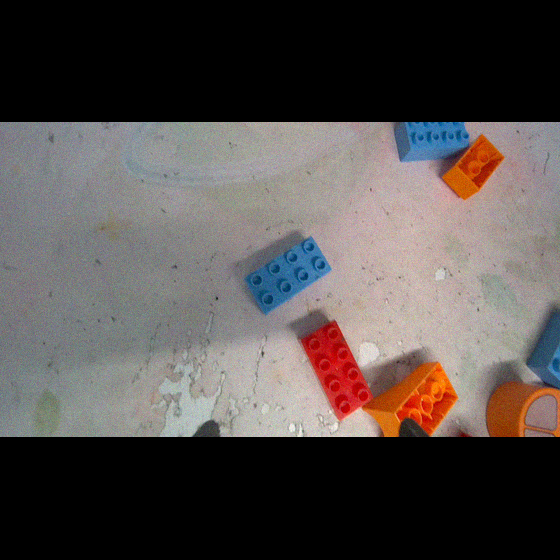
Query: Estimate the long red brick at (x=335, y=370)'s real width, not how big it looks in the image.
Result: around 3.1 cm
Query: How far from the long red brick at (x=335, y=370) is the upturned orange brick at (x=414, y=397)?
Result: around 6.5 cm
